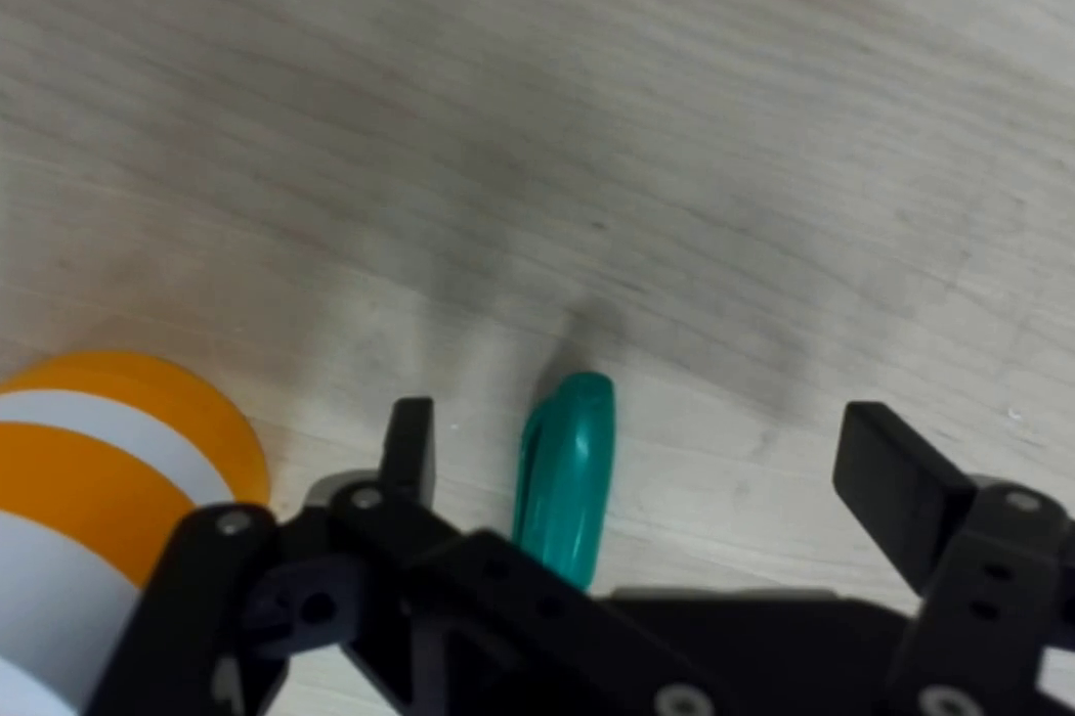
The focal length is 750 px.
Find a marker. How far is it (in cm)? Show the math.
Pixel: (567, 480)
Endpoints: (518, 473), (610, 483)
Size in the image = sqrt((610 - 518)**2 + (483 - 473)**2) = 93 px
Actual size ~ 2.1 cm
Distance = focal length * actual size / size in the image = 750 * 2.1 / 93 = 16.9 cm
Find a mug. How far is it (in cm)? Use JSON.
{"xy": [33, 492], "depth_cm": 11.3}
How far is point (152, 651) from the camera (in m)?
0.083
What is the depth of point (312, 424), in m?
0.173
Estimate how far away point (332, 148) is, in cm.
15.0
